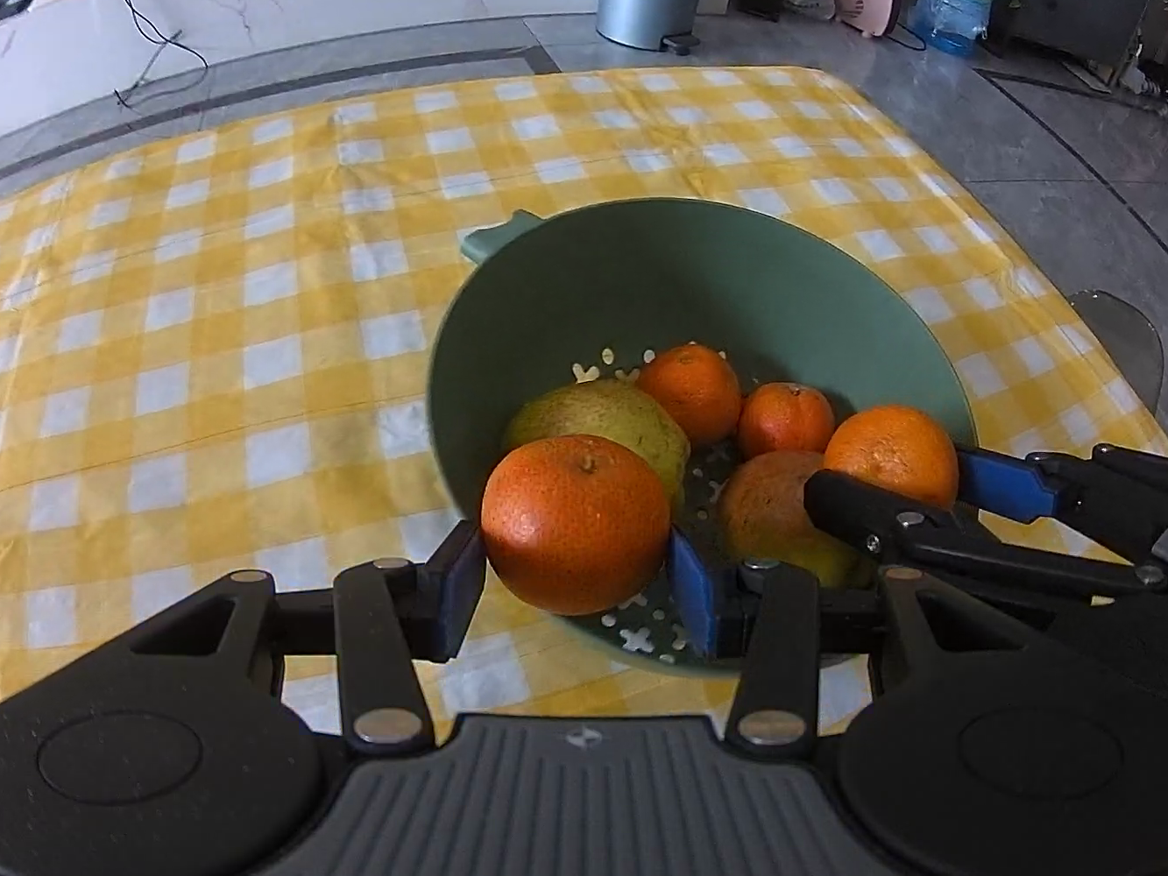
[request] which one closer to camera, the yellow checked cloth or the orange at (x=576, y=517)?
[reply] It looks like the orange is nearer.
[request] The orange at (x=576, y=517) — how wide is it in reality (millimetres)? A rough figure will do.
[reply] Around 42 mm across.
